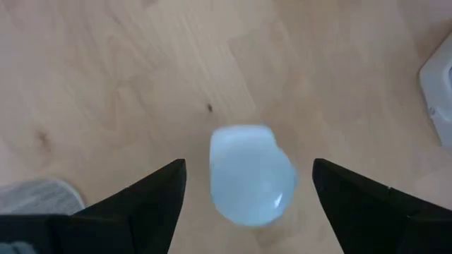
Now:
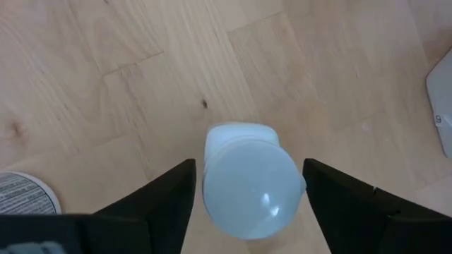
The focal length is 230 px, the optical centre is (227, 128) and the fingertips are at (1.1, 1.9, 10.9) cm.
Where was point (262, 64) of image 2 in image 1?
[261, 69]
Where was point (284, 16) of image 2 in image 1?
[280, 23]
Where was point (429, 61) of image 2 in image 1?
[421, 57]
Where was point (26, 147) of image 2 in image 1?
[52, 154]
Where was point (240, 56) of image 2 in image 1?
[240, 62]
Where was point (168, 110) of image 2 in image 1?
[176, 115]
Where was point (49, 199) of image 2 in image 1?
[76, 201]
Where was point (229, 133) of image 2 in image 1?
[231, 134]
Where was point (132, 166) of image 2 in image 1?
[146, 168]
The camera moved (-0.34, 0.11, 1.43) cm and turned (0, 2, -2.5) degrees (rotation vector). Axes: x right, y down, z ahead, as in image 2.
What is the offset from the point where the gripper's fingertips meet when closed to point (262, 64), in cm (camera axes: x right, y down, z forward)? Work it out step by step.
In image 1: (261, 69)
Lens distortion: small
Corrected for the turn = (261, 69) rotated by (0, -2, 2.5) degrees = (255, 71)
Shift in x = 255 - 262 = -7 px, too small to triangulate
Depth ~ 17.0 cm
Right of the camera = (x - centre x) * depth / focal length = (262 - 227) * 17.0 / 230 = 2.6 cm
Down from the camera = (y - centre y) * depth / focal length = (64 - 128) * 17.0 / 230 = -4.7 cm
From the fingertips = (right, down, depth) - fingertips = (2.6, -4.7, 17.0) - (1.1, 1.9, 10.9) = (1.5, -6.6, 6.1) cm
Is that point where the fingertips would close? no
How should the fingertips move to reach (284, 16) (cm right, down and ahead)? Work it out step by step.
In image 1: (280, 23)
Lens distortion: small
Corrected for the turn = (280, 23) rotated by (0, -2, 2.5) degrees = (276, 26)
Shift in y = 26 - 16 = 10 px
Pixels from centre = 26 - 128 = -102 px
Depth = (focal length * move down - pixels from centre * move ahead) / shift = (230 * 0.11 - (-102) * 1.43) / 10 = (25.3 - (-145.86)) / 10 = 171.16 / 10 = 17.1 cm
Right of the camera = (x - centre x) * depth / focal length = (284 - 227) * 17.1 / 230 = 4.2 cm
Down from the camera = (y - centre y) * depth / focal length = (16 - 128) * 17.1 / 230 = -8.3 cm
From the fingertips = (right, down, depth) - fingertips = (4.2, -8.3, 17.1) - (1.1, 1.9, 10.9) = (3.1, -10.2, 6.2) cm
Is that point where the fingertips would close? no
